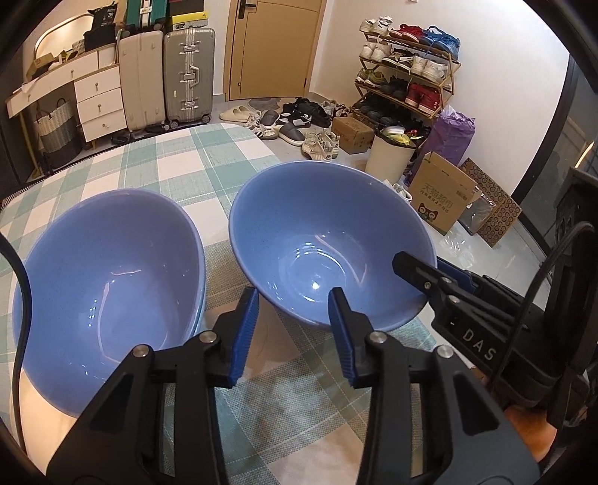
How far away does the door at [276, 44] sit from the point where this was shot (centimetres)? 205.8 centimetres
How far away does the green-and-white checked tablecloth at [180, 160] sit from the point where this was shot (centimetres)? 43.0 centimetres
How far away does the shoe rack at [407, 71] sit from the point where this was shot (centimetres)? 124.7 centimetres
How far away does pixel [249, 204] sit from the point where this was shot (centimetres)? 20.9 centimetres
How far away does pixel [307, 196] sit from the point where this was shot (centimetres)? 25.6 centimetres
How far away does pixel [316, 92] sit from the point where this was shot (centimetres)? 272.9 centimetres
